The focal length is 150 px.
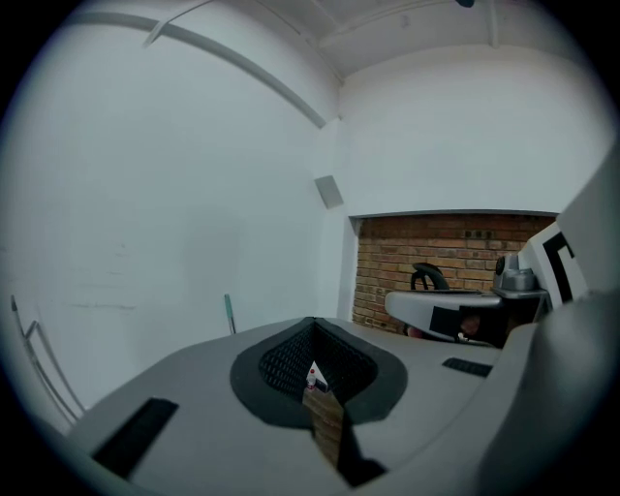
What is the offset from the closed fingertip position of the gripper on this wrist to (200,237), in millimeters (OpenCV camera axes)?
(-403, -86, 341)

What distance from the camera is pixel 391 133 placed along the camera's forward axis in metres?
0.740

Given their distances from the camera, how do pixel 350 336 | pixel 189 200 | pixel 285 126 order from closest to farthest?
pixel 350 336 → pixel 189 200 → pixel 285 126

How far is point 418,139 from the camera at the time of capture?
2.104 ft

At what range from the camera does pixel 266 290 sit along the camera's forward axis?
67.0cm

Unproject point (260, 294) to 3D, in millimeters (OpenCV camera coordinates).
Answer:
(-235, 224, 644)

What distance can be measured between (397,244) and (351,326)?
924 millimetres

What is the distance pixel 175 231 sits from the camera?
0.387m

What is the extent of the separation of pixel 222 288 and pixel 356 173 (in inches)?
39.21

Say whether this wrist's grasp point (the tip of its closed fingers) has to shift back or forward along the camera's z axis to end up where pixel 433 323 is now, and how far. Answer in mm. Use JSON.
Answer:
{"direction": "back", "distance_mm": 26}

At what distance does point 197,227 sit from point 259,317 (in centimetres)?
47.8

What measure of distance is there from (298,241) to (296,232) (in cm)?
5.1

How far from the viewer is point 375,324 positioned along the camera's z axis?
89.0 centimetres

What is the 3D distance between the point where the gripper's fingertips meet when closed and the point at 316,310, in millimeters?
920

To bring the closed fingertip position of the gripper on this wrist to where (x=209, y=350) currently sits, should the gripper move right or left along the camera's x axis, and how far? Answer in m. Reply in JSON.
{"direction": "left", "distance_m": 0.059}

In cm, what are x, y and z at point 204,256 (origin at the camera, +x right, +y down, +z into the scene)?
(-38.5, 3.4, 46.6)

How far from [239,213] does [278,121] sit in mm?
570

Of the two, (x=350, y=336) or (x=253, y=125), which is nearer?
(x=350, y=336)

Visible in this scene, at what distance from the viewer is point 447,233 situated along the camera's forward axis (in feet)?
2.179

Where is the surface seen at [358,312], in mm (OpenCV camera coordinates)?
(348, 472, 973)

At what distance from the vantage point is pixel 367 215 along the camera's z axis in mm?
859

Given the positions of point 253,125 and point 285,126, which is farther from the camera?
point 285,126

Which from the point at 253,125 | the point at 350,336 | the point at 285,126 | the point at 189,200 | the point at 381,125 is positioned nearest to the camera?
the point at 350,336

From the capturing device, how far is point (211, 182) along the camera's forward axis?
1.515ft

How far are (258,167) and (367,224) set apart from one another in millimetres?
778

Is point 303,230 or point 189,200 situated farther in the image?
point 303,230

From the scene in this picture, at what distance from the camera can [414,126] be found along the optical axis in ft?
2.131
